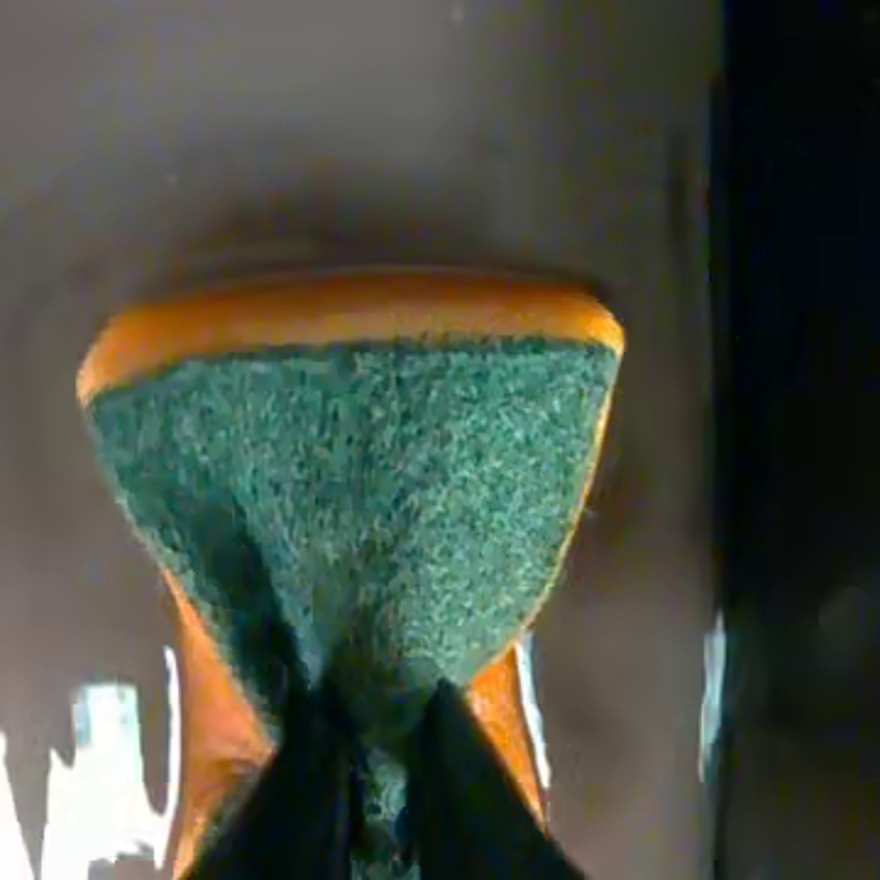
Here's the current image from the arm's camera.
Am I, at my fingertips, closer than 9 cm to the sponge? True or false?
true
